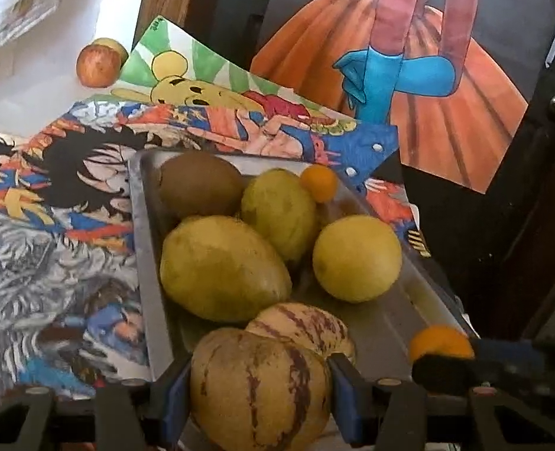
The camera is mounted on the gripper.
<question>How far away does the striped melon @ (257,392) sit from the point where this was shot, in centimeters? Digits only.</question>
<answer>11.7</answer>
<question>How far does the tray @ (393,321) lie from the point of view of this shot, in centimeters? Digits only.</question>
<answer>27.8</answer>
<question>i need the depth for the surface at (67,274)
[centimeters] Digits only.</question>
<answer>23.1</answer>
